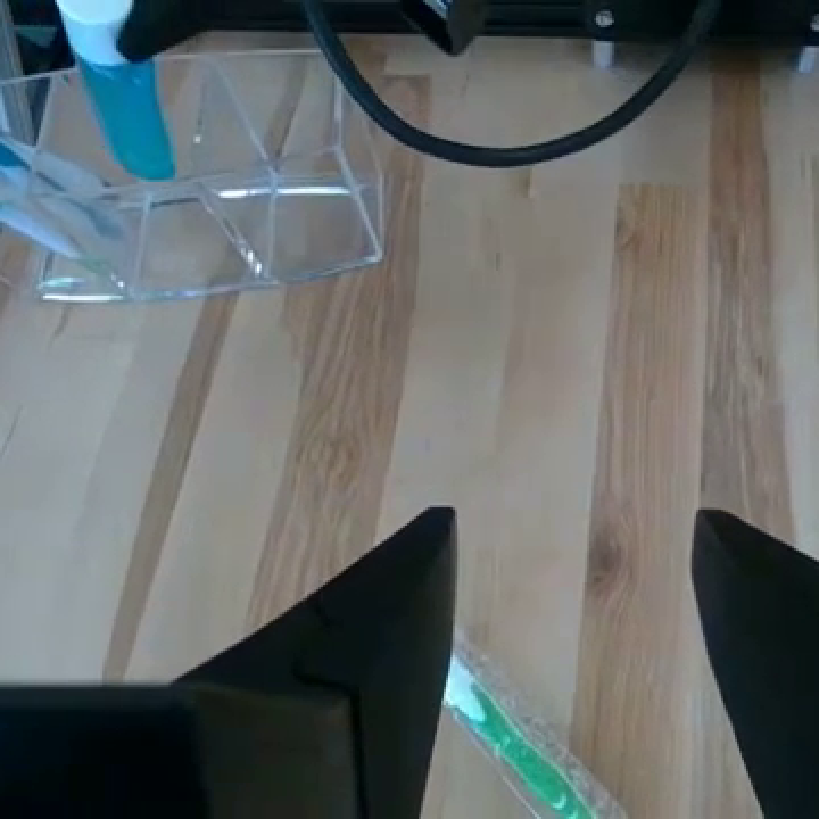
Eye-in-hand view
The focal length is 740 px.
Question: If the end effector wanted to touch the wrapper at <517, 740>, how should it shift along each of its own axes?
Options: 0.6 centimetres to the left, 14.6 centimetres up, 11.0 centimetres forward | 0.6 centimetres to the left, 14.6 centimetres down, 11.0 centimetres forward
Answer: 0.6 centimetres to the left, 14.6 centimetres down, 11.0 centimetres forward

